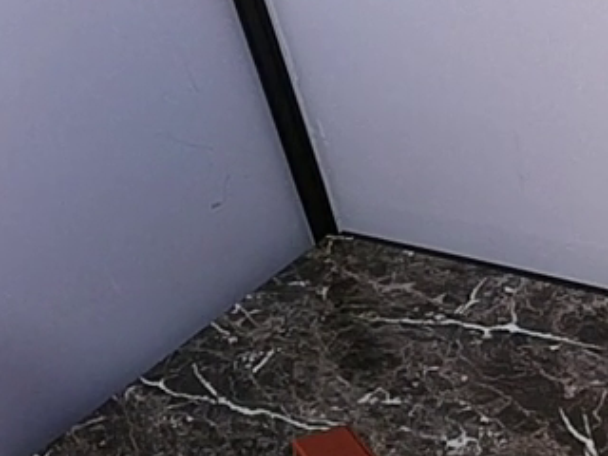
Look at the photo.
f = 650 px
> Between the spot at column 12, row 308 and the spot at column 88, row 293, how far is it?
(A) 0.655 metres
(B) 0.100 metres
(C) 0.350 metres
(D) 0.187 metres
B
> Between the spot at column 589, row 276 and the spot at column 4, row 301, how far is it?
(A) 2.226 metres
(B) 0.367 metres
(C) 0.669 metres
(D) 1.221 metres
C
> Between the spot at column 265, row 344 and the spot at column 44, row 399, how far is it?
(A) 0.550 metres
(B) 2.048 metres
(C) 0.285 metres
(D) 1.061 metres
C
